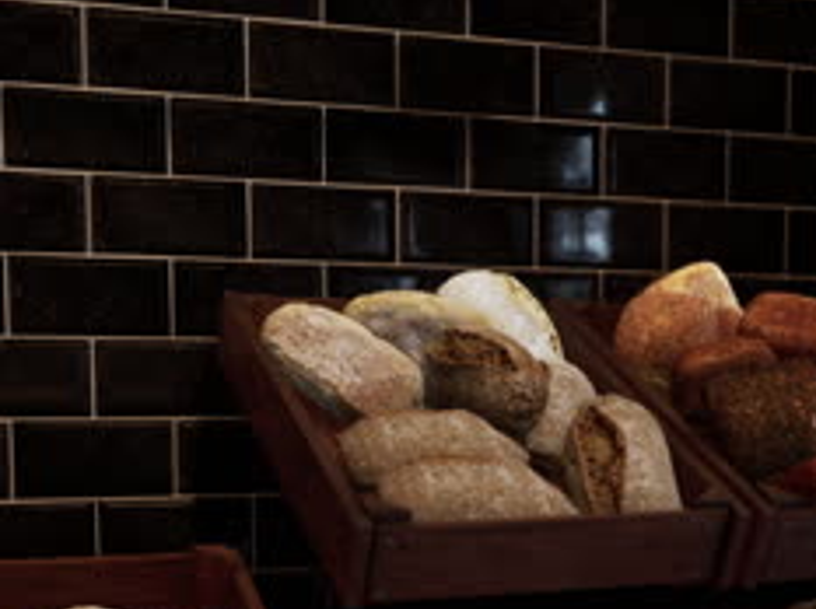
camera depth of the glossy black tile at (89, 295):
2.24 metres
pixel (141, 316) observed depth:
2.26 metres
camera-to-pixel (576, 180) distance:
2.41 metres
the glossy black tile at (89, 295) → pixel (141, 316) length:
0.06 metres
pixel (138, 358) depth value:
2.27 metres
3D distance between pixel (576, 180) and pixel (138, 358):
0.50 metres
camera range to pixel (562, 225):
2.42 metres
